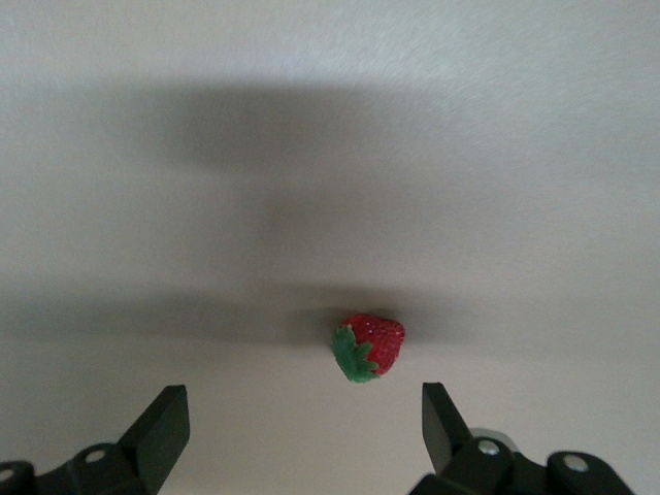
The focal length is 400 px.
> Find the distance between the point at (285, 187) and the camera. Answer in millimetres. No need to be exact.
181 millimetres
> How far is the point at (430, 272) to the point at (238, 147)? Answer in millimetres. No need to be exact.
106 millimetres
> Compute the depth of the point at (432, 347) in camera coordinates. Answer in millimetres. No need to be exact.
208 millimetres
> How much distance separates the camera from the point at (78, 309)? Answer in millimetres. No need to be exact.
205 millimetres
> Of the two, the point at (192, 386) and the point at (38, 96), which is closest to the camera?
The point at (38, 96)
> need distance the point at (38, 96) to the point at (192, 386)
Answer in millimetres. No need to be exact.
158 millimetres
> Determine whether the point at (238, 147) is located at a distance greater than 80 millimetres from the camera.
Yep
